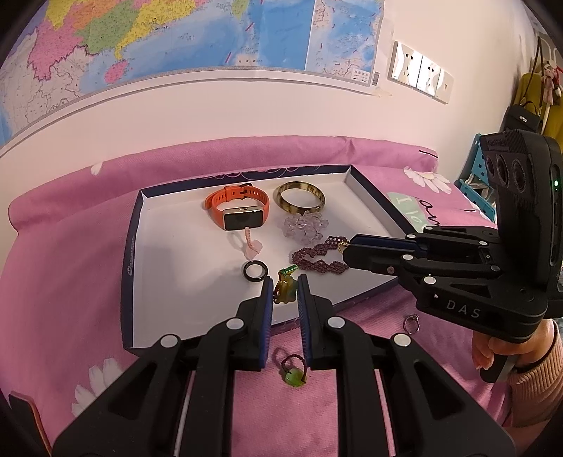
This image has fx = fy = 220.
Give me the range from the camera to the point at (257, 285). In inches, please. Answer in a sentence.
The z-distance from the camera to the point at (257, 285) is 7.3 inches.
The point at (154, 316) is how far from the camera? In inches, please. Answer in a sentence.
From where the picture was taken, the point at (154, 316) is about 5.7 inches away.
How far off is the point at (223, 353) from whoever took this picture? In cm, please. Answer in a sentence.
The point at (223, 353) is at a depth of 6.2 centimetres.
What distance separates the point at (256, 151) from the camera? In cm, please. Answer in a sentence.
From the viewpoint of this photo, the point at (256, 151) is 31.7 centimetres away.
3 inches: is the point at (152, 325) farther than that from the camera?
Yep
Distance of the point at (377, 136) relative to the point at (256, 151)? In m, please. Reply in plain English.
Straight-line distance, the point at (256, 151) to the point at (377, 136): 0.266 metres.
